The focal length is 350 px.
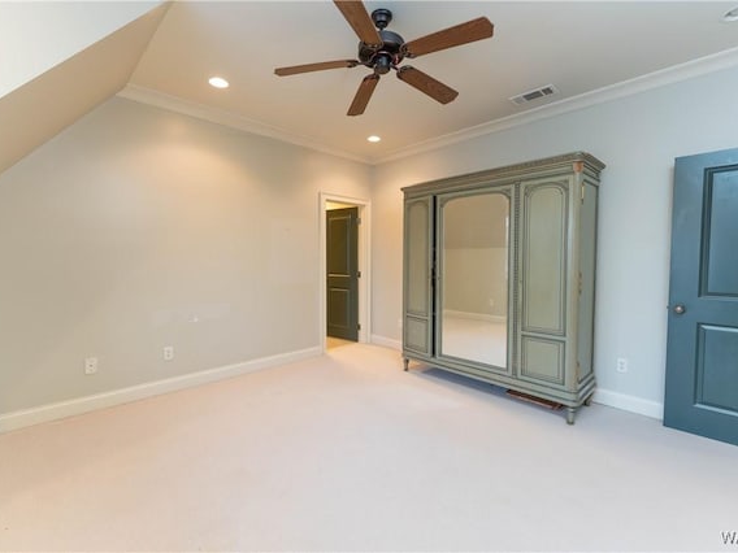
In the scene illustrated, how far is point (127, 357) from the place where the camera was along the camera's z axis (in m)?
3.01

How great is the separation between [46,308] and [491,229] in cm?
367

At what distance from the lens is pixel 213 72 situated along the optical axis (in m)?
2.66

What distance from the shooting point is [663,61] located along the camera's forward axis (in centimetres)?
254

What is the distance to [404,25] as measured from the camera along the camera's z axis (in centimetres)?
214

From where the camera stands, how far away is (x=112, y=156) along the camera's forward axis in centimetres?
287

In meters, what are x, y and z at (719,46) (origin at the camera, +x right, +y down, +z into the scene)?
(2.32, -1.53, 2.35)

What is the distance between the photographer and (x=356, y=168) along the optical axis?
4811 mm

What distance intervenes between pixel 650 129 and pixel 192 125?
3.92m

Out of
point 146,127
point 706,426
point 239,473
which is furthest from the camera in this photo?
point 146,127

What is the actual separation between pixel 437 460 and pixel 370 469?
427 mm

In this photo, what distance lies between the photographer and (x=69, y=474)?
200 cm

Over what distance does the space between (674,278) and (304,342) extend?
3555mm

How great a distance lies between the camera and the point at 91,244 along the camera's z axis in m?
2.81

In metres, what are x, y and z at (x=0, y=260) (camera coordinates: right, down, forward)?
(-2.61, -0.11, 2.46)

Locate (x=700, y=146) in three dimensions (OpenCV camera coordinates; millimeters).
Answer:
(2426, -954, 2594)

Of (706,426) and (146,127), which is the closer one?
(706,426)

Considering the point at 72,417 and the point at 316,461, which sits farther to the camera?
the point at 72,417

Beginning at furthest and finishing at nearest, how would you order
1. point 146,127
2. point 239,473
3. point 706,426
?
point 146,127 → point 706,426 → point 239,473

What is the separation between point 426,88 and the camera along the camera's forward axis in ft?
7.31

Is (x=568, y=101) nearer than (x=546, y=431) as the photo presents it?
No

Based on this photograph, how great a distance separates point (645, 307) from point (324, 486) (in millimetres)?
2803

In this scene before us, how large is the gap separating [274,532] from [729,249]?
129 inches
